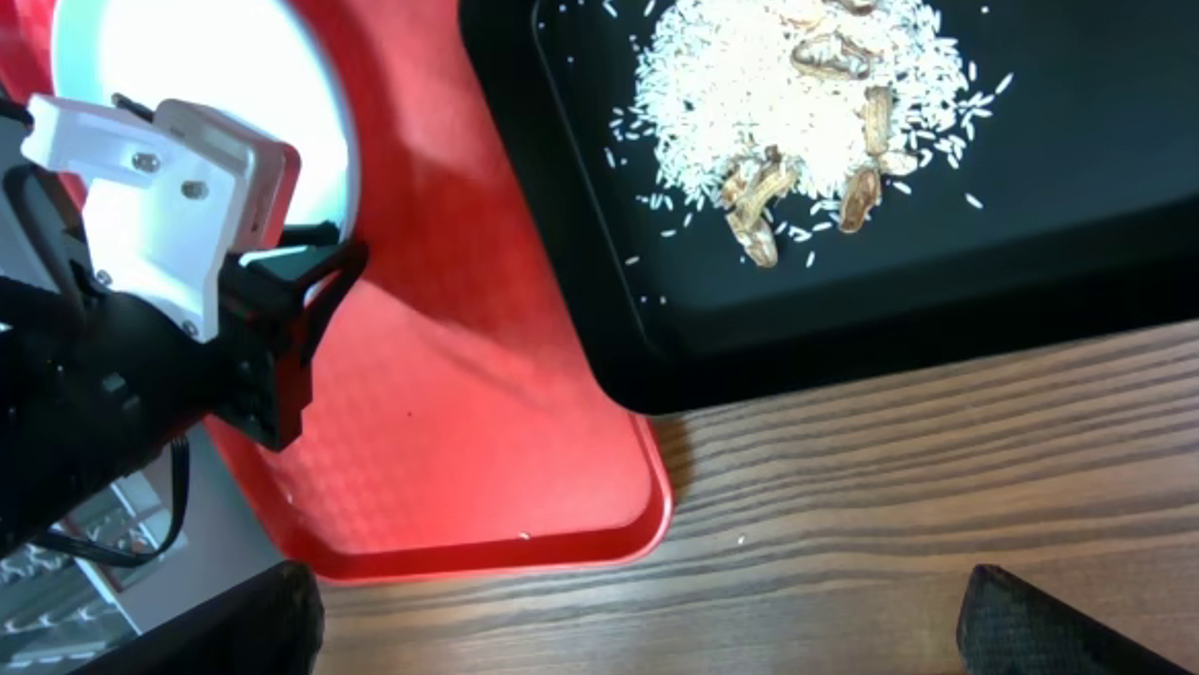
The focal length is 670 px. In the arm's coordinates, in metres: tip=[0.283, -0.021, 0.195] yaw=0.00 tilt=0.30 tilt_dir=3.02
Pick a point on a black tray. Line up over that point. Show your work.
Black tray: at (1132, 163)
Spot straight below the gripper: (789, 254)
Gap right in the image ~ 0.113 m
Gap up in the image ~ 0.042 m
Image right, in the arm's axes = (cos(yaw), sin(yaw)) = (cos(0.00), sin(0.00)) = (1.000, 0.000)
Image up, in the arm's axes = (-sin(yaw), cos(yaw)) = (0.000, 1.000)
Move = gap right * image right + gap up * image up = 0.113 * (1.000, 0.000) + 0.042 * (0.000, 1.000) = (0.113, 0.042) m
New position = tip + move = (0.283, -0.021) + (0.113, 0.042) = (0.396, 0.021) m
Length of the move = sqrt(0.113**2 + 0.042**2) = 0.121 m
Lined up before moving (within 0.02 m)? 0.121 >= 0.02, so no
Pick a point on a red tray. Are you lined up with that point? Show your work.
Red tray: at (469, 466)
Spot straight below the gripper: (789, 254)
Gap right in the image ~ -0.167 m
Gap up in the image ~ -0.137 m
Image right, in the arm's axes = (cos(yaw), sin(yaw)) = (cos(0.00), sin(0.00)) = (1.000, 0.000)
Image up, in the arm's axes = (-sin(yaw), cos(yaw)) = (0.000, 1.000)
Move = gap right * image right + gap up * image up = -0.167 * (1.000, 0.000) + (-0.137) * (0.000, 1.000) = (-0.167, -0.137) m
New position = tip + move = (0.283, -0.021) + (-0.167, -0.137) = (0.116, -0.158) m
Length of the move = sqrt((-0.167)**2 + (-0.137)**2) = 0.216 m
Lined up (within 0.02 m)? 0.216 >= 0.02, so no
